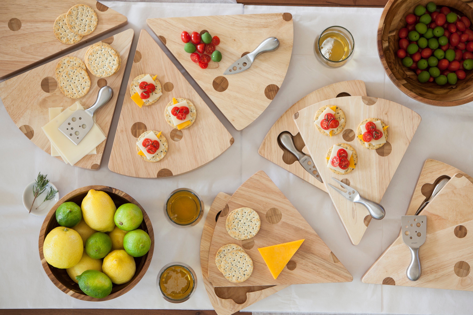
### How wide does the wooden bowl of lemons and limes at pixel (96, 243) measure, in m? Just the number.
0.216

### Determine whether the stacked wooden boards at pixel (368, 160) is narrower than 0.14 meters.
nope

### Tell me the width of the stainless steel cheese knife at pixel (84, 117) in the real world. Measure in m. Just the number.
0.048

### Before I do anything, I need to know how wide the wooden salad bowl at pixel (63, 275) is. Measure in m. Just the number.
0.216

### Can you estimate how wide the silver utensil at pixel (414, 242) actually is, in m? Just the number.
0.044

